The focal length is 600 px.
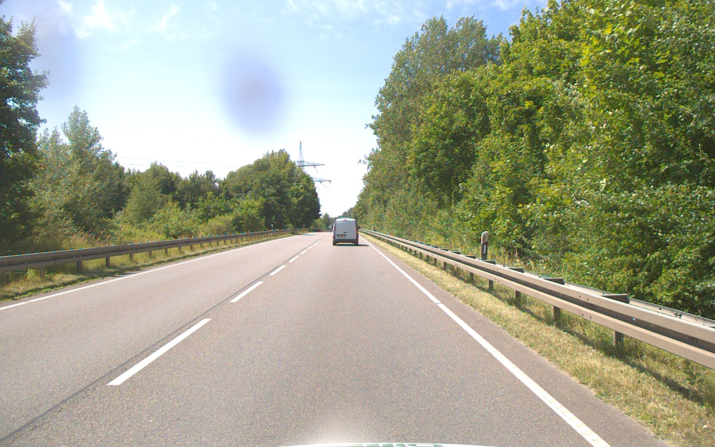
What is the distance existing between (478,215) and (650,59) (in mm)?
15488

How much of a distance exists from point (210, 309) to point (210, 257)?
15.5 metres

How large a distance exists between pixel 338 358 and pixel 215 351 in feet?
4.92

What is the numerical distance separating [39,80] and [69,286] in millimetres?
8671

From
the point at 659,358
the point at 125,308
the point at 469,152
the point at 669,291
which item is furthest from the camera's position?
the point at 469,152

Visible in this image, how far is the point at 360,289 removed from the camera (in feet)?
45.8

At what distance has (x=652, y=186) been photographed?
9214mm

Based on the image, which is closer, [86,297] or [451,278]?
[86,297]

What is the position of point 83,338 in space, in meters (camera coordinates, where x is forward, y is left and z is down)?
(7.95, 3.60, 1.44)

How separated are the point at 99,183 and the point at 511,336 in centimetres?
2359

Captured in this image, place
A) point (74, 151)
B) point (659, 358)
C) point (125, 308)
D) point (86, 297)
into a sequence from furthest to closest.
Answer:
point (74, 151) → point (86, 297) → point (125, 308) → point (659, 358)

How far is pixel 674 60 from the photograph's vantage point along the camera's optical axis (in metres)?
9.38

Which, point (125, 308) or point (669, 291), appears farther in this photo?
point (125, 308)

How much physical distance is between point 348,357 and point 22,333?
4.80m

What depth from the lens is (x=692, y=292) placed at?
9142 millimetres

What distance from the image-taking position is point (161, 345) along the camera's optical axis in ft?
24.6

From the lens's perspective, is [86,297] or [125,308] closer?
[125,308]

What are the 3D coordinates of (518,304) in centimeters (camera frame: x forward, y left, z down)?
(1035, -276, 134)

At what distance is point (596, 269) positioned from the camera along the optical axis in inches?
461

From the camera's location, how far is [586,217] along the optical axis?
10879mm

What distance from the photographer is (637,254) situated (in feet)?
32.1

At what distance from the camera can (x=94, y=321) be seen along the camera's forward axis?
9270 mm

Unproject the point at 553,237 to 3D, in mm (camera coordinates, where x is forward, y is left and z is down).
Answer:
(17467, -5704, 389)
